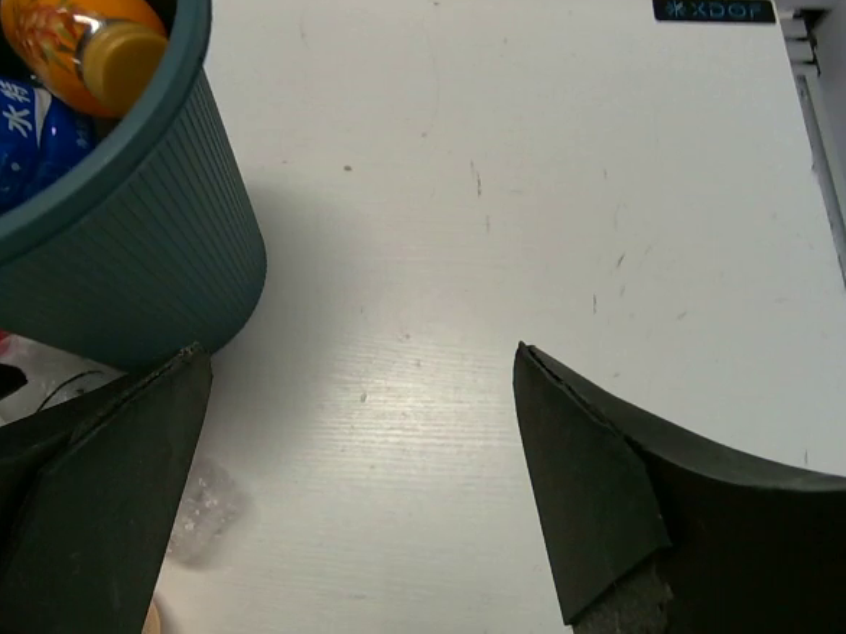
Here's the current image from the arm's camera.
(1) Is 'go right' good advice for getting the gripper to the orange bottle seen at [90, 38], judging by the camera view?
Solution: no
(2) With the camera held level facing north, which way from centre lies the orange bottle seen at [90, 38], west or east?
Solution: west
